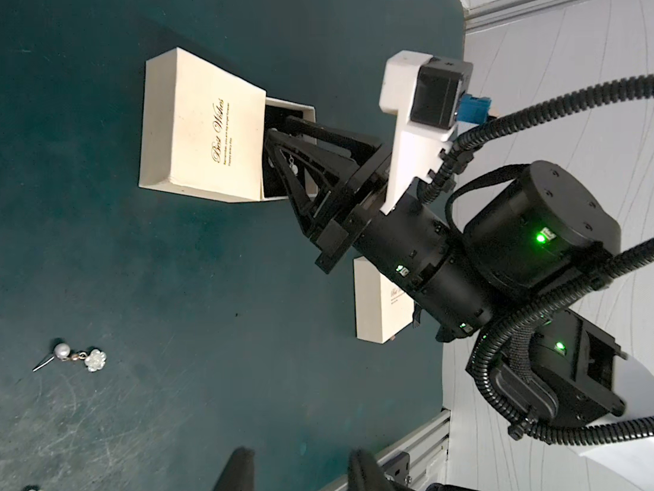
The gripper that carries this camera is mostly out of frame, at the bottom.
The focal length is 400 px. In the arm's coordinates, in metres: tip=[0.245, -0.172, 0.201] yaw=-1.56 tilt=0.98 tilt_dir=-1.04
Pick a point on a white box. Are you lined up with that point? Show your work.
White box: pixel (386, 306)
Spot straight below the gripper: (21, 342)
Offset right in the picture ≈ 0.348 m
Offset up in the picture ≈ -0.028 m, ignoring height (the point only appears above the landing spot because of the viewpoint)
Picture right, in the arm's axes = (cos(yaw), sin(yaw)) = (cos(-1.56), sin(-1.56)) = (0.011, -1.000)
Picture up, in the arm's axes = (-sin(yaw), cos(yaw)) = (1.000, 0.011)
Move = offset right · picture right + offset up · picture up = 0.348 · (0.011, -1.000) + (-0.028) · (1.000, 0.011) = (-0.024, -0.348) m
Goal = tip + move = (0.245, -0.172) + (-0.024, -0.348) = (0.221, -0.520) m
Length of the move = √((-0.024)² + (-0.348)²) = 0.349 m
Lined up (within 0.02 m)? 0.349 ≥ 0.02, so no
